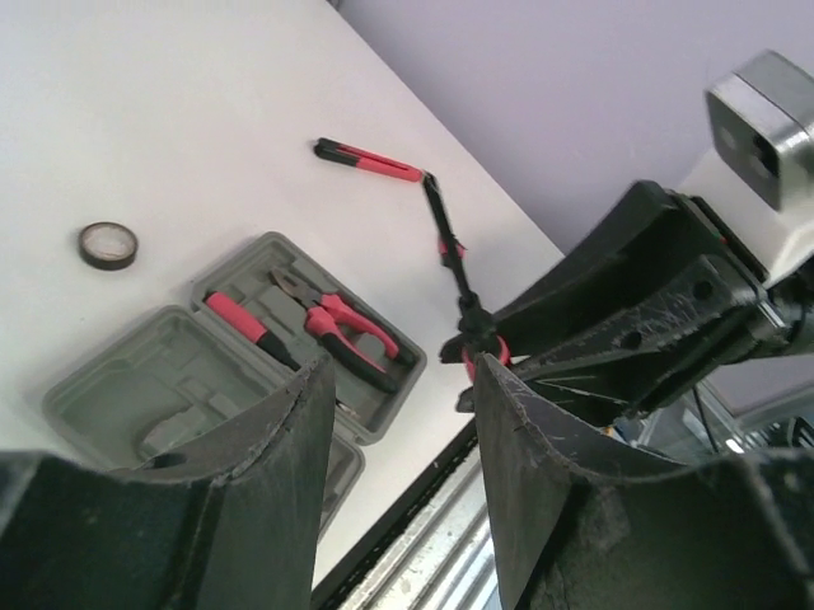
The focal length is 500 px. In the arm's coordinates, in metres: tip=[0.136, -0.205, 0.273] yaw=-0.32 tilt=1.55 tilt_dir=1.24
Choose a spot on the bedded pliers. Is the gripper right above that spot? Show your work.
Bedded pliers: at (326, 310)
Spot straight below the gripper: (212, 550)
Error right in the picture: about 0.051 m
Error up in the picture: about 0.210 m
Picture right, in the arm's axes = (cos(yaw), sin(yaw)) = (cos(-0.32), sin(-0.32)) = (0.949, -0.315)
Picture up, in the arm's axes = (-sin(yaw), cos(yaw)) = (0.315, 0.949)
Move = error right * picture right + error up * picture up = 0.051 * (0.949, -0.315) + 0.210 * (0.315, 0.949) = (0.115, 0.183) m
Target = tip + move = (0.136, -0.205) + (0.115, 0.183) = (0.251, -0.022) m
Distance to move = sqrt(0.115^2 + 0.183^2) = 0.216 m
Lined up (within 0.02 m)? 0.216 >= 0.02, so no
